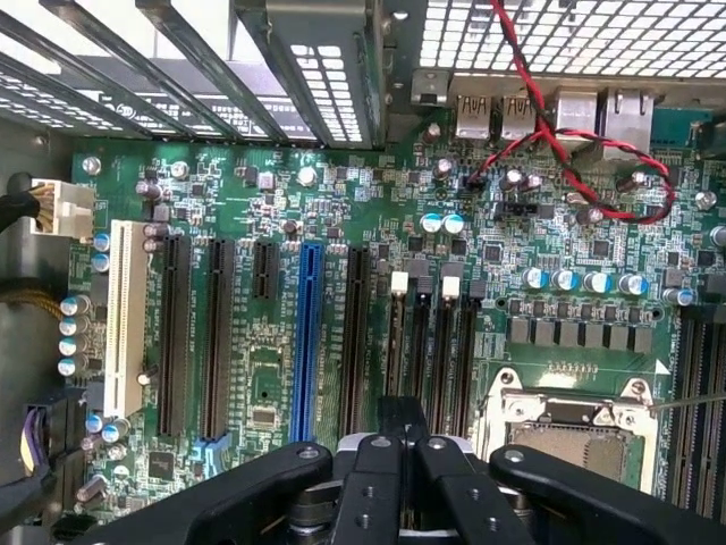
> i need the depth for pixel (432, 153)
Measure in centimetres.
About 19.4 cm
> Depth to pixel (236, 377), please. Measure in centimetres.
About 20.4 cm
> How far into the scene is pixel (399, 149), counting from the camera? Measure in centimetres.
About 19.5 cm
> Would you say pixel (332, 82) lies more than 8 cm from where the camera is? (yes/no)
Yes
